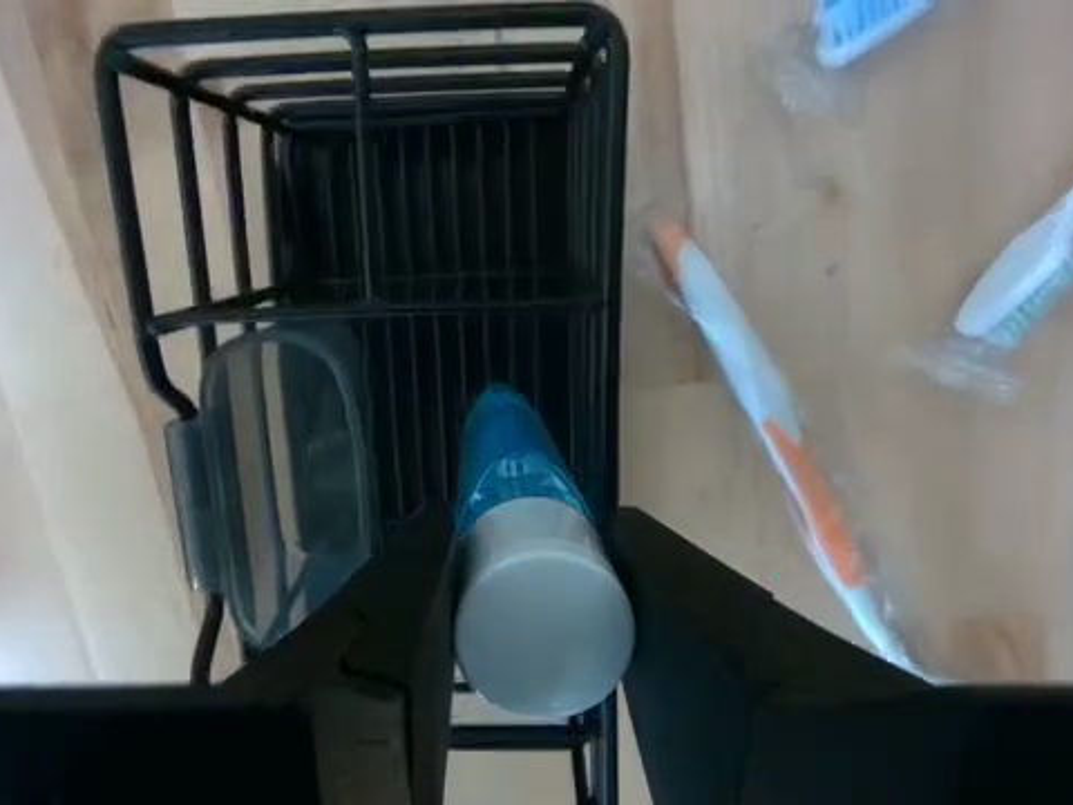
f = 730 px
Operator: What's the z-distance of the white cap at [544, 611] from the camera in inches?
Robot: 3.2 in
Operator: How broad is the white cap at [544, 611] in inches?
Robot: 0.8 in
